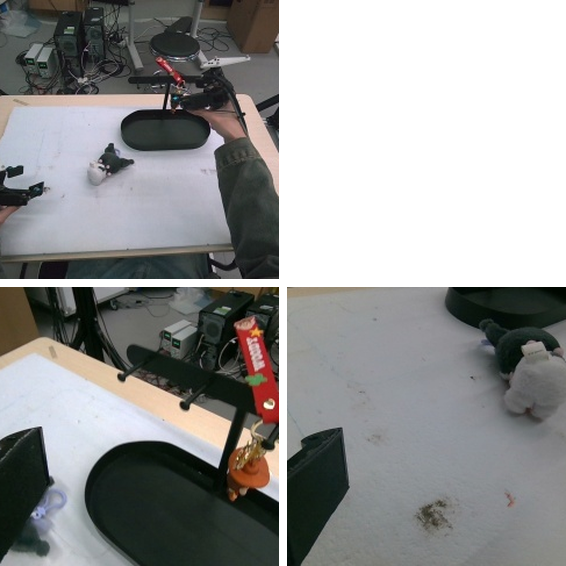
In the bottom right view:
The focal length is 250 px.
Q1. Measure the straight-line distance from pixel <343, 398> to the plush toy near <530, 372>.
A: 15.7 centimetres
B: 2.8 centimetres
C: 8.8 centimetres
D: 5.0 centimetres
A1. A: 15.7 centimetres

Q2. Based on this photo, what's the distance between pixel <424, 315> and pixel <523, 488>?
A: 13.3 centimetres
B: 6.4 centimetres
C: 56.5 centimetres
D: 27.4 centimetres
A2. D: 27.4 centimetres

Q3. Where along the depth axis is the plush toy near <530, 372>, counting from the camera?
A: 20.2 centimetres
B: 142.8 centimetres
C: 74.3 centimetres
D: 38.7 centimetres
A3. A: 20.2 centimetres

